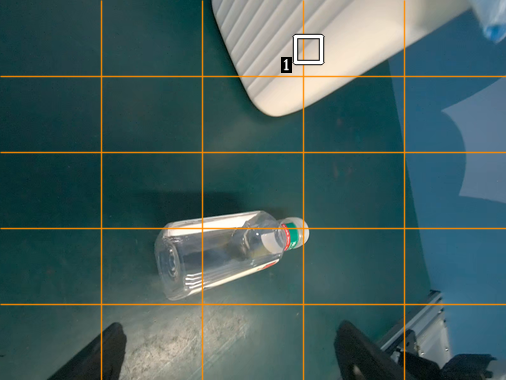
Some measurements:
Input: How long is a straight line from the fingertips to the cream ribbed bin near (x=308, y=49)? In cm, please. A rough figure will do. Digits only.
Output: 25
